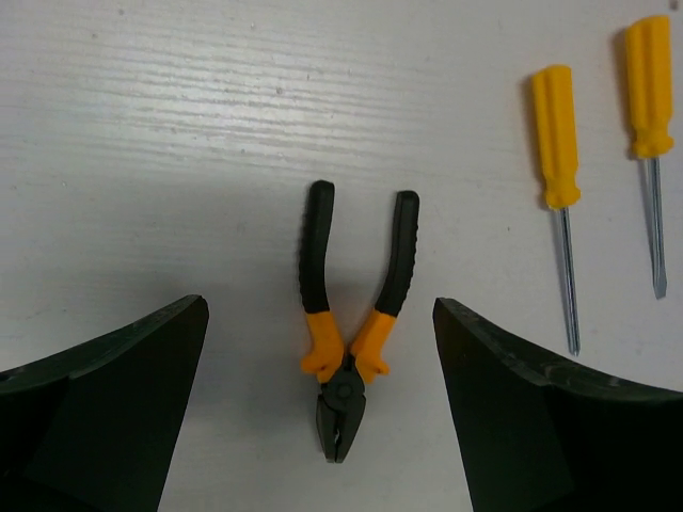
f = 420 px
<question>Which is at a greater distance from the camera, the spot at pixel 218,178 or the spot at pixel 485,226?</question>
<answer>The spot at pixel 485,226.</answer>
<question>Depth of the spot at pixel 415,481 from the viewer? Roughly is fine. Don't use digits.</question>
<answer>Twenty-four centimetres.</answer>
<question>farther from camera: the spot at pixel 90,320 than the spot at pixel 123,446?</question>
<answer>Yes.</answer>
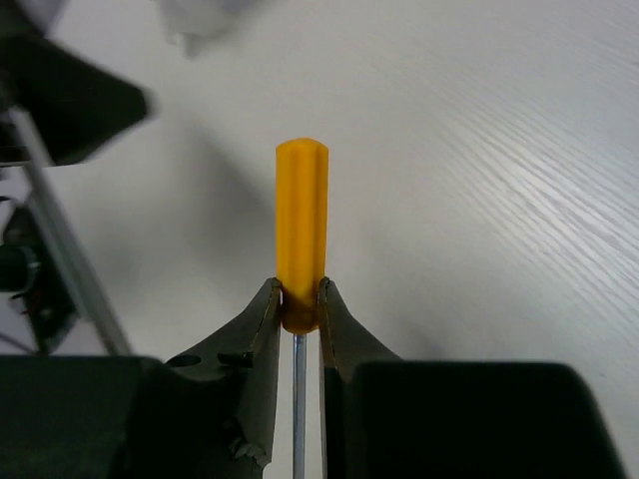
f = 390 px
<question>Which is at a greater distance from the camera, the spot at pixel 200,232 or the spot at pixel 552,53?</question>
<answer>The spot at pixel 200,232.</answer>
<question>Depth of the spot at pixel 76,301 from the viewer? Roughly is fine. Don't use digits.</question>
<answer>Fifty centimetres.</answer>
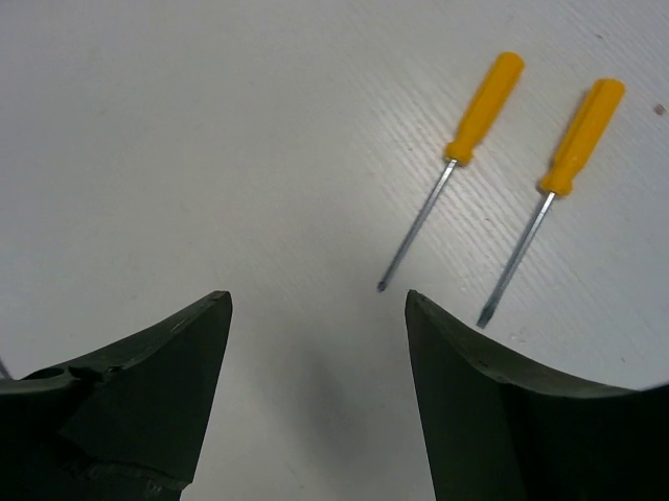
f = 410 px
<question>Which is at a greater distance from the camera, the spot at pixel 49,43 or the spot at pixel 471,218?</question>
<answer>The spot at pixel 49,43.</answer>
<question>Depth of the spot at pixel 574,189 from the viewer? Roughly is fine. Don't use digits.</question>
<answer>Twenty-four centimetres.</answer>
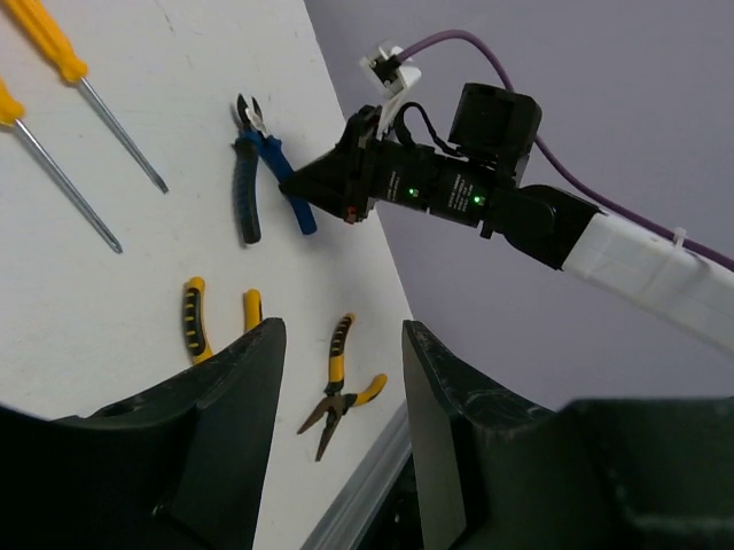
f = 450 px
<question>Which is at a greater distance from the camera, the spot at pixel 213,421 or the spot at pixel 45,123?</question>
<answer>The spot at pixel 45,123.</answer>
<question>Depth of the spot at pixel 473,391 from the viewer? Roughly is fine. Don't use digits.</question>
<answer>Nine centimetres.</answer>
